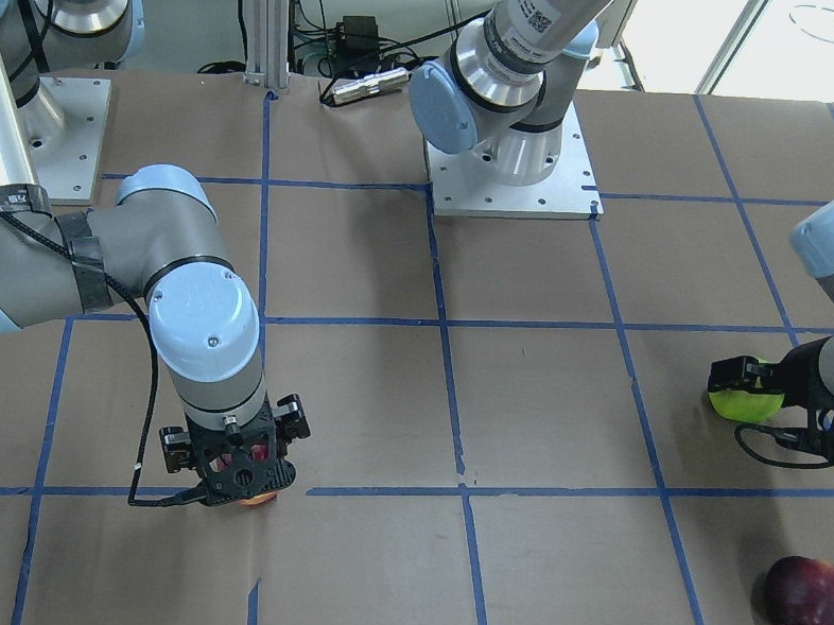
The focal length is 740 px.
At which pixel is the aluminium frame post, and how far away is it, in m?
(267, 15), 1.090 m
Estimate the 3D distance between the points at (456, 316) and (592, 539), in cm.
32.8
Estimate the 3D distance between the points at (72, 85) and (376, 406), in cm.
71.2
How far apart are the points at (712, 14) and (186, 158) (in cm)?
217.1
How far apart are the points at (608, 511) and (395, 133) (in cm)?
65.1
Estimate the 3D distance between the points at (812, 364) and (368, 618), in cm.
52.1
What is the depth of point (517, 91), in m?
0.876
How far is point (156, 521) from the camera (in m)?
0.830
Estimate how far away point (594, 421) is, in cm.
92.1
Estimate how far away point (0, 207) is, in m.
0.538
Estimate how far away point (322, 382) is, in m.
0.930
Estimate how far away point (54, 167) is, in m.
1.074
